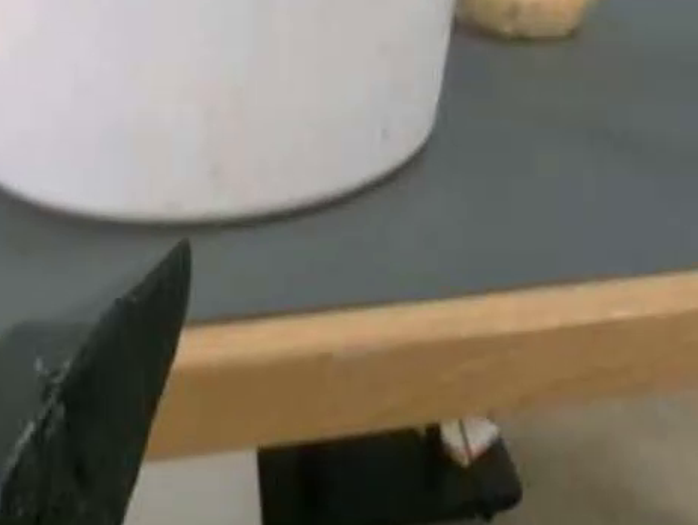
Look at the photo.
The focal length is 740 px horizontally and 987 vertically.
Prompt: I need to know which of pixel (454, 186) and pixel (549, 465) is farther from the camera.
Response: pixel (549, 465)

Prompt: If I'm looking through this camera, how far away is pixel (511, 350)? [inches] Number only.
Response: 8.3

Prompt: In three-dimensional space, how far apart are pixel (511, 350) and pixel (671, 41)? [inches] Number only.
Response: 13.6

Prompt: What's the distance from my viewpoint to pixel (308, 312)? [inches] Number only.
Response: 8.5

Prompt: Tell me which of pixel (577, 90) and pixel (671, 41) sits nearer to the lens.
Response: pixel (577, 90)

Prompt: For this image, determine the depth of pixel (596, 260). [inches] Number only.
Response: 9.5

